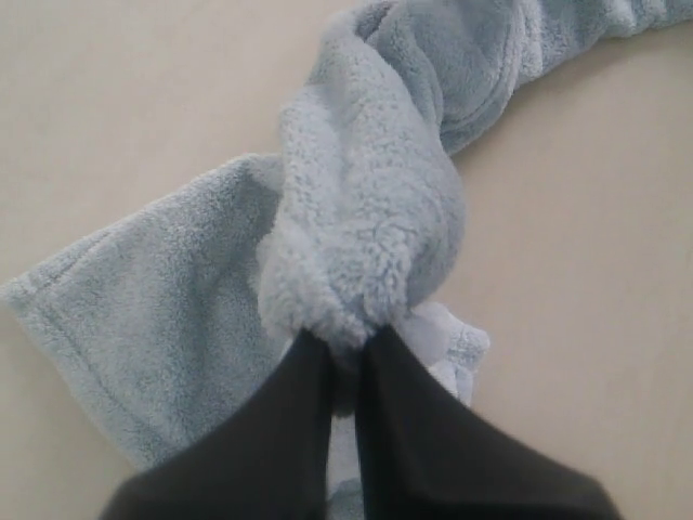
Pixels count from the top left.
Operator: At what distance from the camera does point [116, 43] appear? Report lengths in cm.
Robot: 35.3 cm
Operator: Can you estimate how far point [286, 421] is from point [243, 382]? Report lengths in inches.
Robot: 8.8 in
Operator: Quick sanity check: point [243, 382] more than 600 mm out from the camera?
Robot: No
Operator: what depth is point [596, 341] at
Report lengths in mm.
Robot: 317 mm
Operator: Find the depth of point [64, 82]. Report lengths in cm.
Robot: 34.4 cm
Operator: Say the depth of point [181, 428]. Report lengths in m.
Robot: 0.276 m
